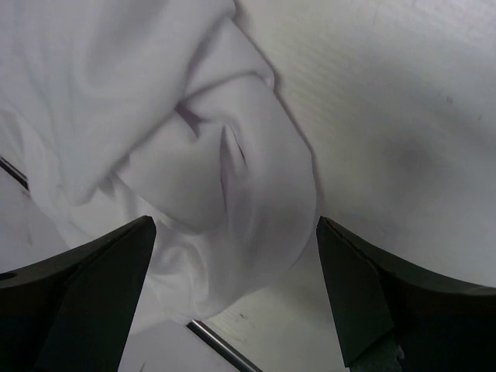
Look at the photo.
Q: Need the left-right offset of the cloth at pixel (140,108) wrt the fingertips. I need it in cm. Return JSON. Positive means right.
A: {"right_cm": -4.1}
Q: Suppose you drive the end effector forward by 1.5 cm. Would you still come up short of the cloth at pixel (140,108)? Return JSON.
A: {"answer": true}
